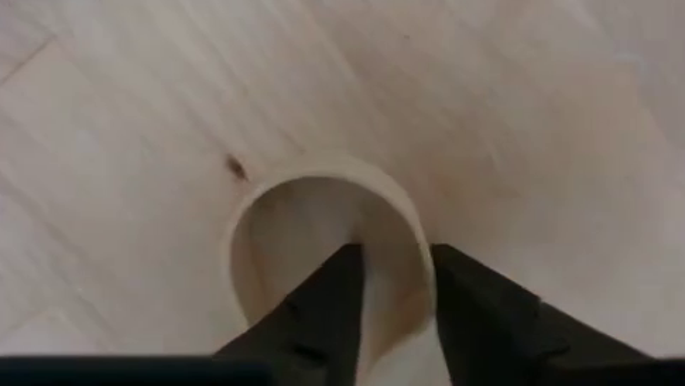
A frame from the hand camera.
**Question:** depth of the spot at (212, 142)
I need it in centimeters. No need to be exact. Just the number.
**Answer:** 10

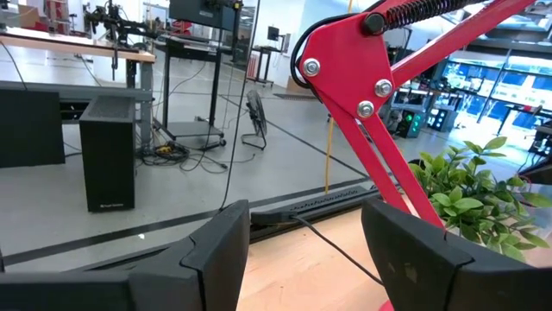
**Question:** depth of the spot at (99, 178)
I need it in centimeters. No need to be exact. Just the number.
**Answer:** 153

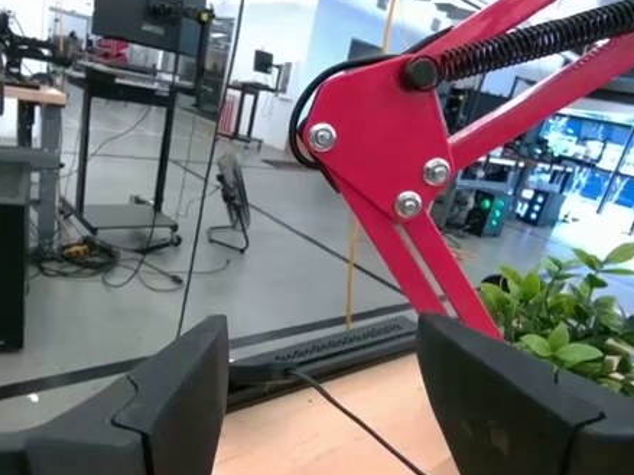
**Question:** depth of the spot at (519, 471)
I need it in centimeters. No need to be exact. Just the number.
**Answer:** 7

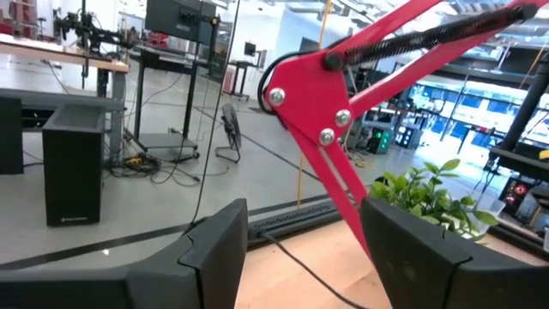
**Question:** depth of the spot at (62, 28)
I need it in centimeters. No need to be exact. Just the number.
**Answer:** 207

